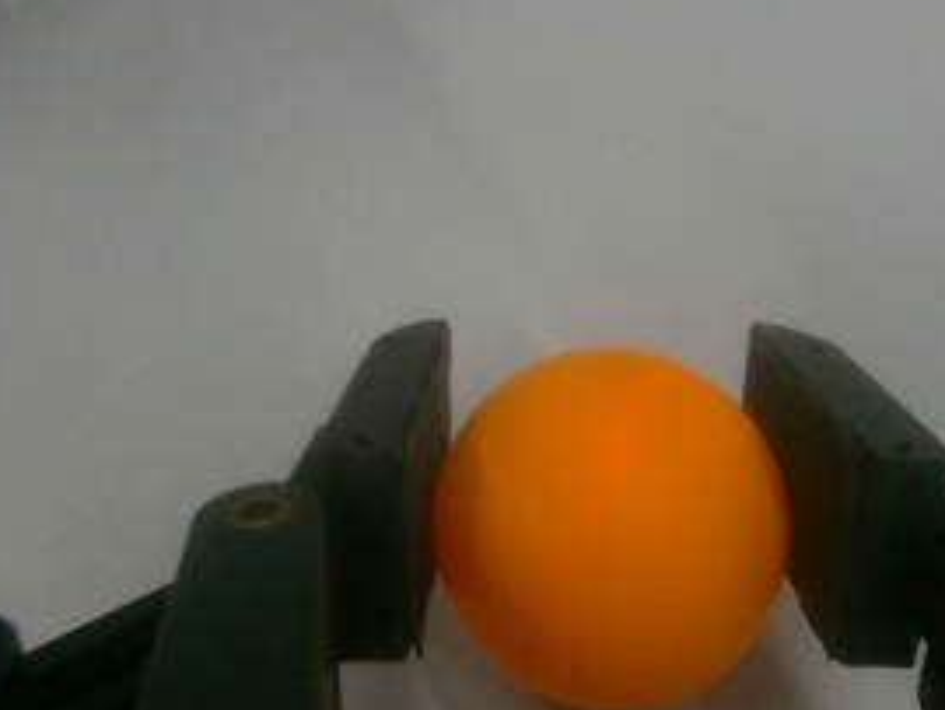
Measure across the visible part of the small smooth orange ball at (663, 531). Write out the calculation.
True size: about 3.4 cm
Edges: (435, 531), (789, 531)
Size in the image = 789 - 435 = 354 px
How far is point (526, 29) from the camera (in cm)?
16.8
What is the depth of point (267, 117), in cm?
15.7
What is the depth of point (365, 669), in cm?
10.3
